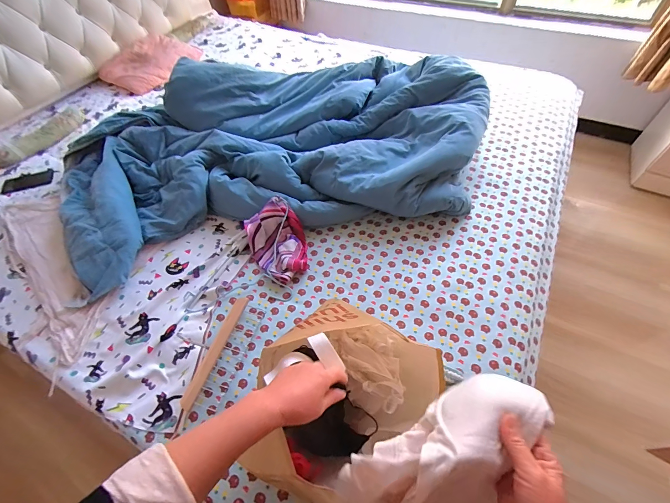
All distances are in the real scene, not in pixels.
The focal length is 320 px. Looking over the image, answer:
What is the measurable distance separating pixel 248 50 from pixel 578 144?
2026 mm

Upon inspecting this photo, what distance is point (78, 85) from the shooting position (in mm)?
1462

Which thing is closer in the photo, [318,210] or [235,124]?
[318,210]

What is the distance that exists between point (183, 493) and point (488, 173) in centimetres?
113.5

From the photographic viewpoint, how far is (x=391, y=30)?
82.77 inches

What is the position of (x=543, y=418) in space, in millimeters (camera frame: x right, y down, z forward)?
(209, 167, 316)

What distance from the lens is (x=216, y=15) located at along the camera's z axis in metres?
1.870

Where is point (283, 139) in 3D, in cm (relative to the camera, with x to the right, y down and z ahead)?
(-18.2, -39.7, 112.2)

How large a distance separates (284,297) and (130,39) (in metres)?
1.631

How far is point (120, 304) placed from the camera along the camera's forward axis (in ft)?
2.749

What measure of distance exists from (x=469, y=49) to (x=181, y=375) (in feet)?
7.720

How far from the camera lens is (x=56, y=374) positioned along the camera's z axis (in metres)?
0.757

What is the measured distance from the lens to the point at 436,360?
0.561 m

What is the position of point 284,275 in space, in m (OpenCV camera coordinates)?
(-0.137, 0.063, 0.850)

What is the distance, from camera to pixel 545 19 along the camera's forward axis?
1719mm

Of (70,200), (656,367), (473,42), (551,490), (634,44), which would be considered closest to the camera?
(551,490)

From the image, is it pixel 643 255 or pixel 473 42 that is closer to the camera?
pixel 643 255

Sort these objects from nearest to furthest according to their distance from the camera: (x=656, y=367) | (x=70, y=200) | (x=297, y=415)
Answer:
1. (x=297, y=415)
2. (x=70, y=200)
3. (x=656, y=367)

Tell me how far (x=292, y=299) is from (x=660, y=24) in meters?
2.041

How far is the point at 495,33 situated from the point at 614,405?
78.84 inches

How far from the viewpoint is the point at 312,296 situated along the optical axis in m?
0.831

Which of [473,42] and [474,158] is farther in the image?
[473,42]

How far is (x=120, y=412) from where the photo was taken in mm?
696
